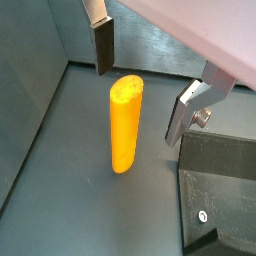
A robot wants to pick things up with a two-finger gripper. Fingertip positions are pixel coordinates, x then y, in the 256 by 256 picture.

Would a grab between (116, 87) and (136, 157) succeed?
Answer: Yes

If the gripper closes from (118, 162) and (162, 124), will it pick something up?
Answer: No

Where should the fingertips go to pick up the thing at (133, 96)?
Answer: [[104, 97], [149, 142]]

